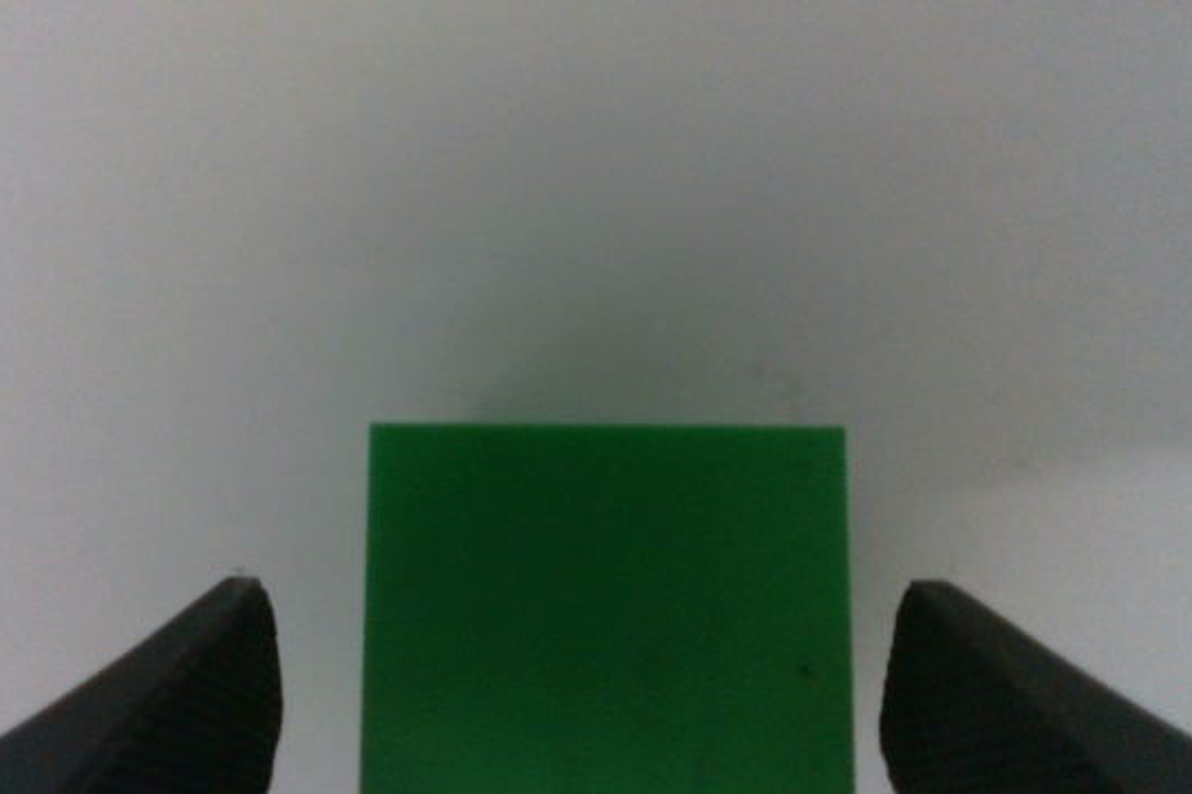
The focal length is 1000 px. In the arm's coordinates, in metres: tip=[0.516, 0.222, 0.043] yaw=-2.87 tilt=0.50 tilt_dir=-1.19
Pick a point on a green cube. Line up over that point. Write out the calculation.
Green cube: pixel (605, 625)
Spot straight below the gripper: (581, 661)
Error right in the picture ≈ 0.002 m
Error up in the picture ≈ 0.005 m
Picture right, in the arm's axes = (cos(yaw), sin(yaw)) = (cos(-2.87), sin(-2.87)) = (-0.963, -0.268)
Picture up, in the arm's axes = (-sin(yaw), cos(yaw)) = (0.268, -0.963)
Move = error right · picture right + error up · picture up = 0.002 · (-0.963, -0.268) + 0.005 · (0.268, -0.963) = (-0.001, -0.005) m
New position = tip + move = (0.516, 0.222) + (-0.001, -0.005) = (0.515, 0.217) m
Distance to move = √((-0.001)² + (-0.005)²) = 0.005 m
Lined up before moving (within 0.02 m)? 0.005 < 0.02, so yes
